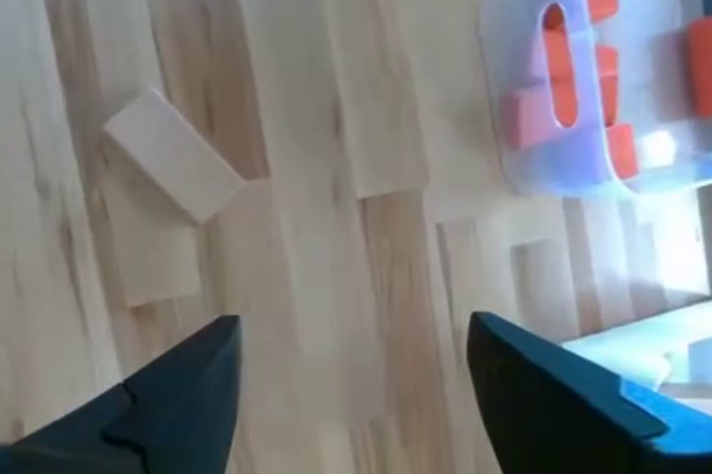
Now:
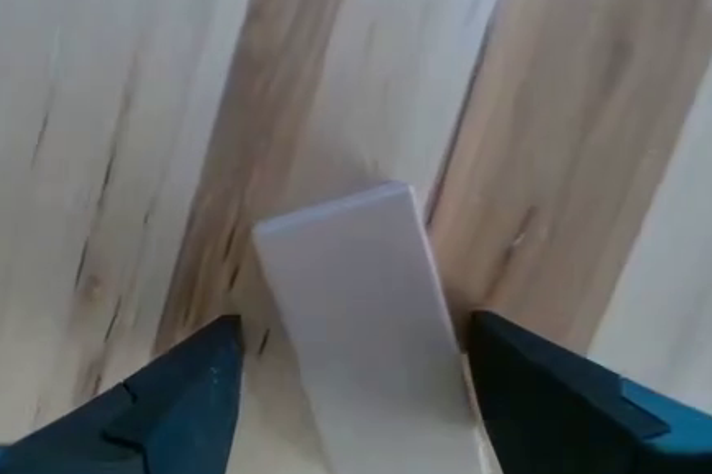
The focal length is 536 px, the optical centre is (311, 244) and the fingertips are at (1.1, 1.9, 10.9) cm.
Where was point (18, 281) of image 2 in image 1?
[12, 211]
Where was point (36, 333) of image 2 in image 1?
[31, 235]
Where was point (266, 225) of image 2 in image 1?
[106, 124]
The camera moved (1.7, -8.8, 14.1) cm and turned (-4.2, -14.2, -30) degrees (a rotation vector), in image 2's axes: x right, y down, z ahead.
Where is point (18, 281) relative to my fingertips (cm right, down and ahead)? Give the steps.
In image 1: (12, 211)
Lens distortion: small
With the camera's turn undone = (12, 211) rotated by (4.2, 14.2, 30) degrees = (219, 75)
Shift in y = 75 − 281 = -206 px
Pixels from centre = 75 − 244 = -169 px
Depth = (focal length × move down − pixels from centre × move ahead) ÷ shift = (536 × (-8.8) − (-169) × 14.1) ÷ (-206) = (-4716.8 − (-2382.9)) ÷ (-206) = -2333.9 ÷ (-206) = 11.3 cm
Right of the camera = (x − centre x) × depth ÷ focal length = (18 − 311) × 11.3 ÷ 536 = -6.2 cm
Down from the camera = (y − centre y) × depth ÷ focal length = (281 − 244) × 11.3 ÷ 536 = 0.8 cm
From the fingertips = (right, down, depth) − fingertips = (-6.2, 0.8, 11.3) − (1.1, 1.9, 10.9) = (-7.3, -1.1, 0.4) cm
Between the fingers? no
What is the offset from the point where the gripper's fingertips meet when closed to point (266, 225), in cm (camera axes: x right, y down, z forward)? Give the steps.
In image 1: (106, 124)
Lens distortion: small
With the camera's turn undone = (106, 124) rotated by (4.2, 14.2, 30) degrees = (333, 38)
Shift in y = 38 − 225 = -187 px
Pixels from centre = 38 − 244 = -206 px
Depth = (focal length × move down − pixels from centre × move ahead) ÷ shift = (536 × (-8.8) − (-206) × 14.1) ÷ (-187) = (-4716.8 − (-2904.6)) ÷ (-187) = -1812.2 ÷ (-187) = 9.7 cm
Right of the camera = (x − centre x) × depth ÷ focal length = (266 − 311) × 9.7 ÷ 536 = -0.8 cm
Down from the camera = (y − centre y) × depth ÷ focal length = (225 − 244) × 9.7 ÷ 536 = -0.3 cm
From the fingertips = (right, down, depth) − fingertips = (-0.8, -0.3, 9.7) − (1.1, 1.9, 10.9) = (-1.9, -2.2, -1.2) cm
Between the fingers? no
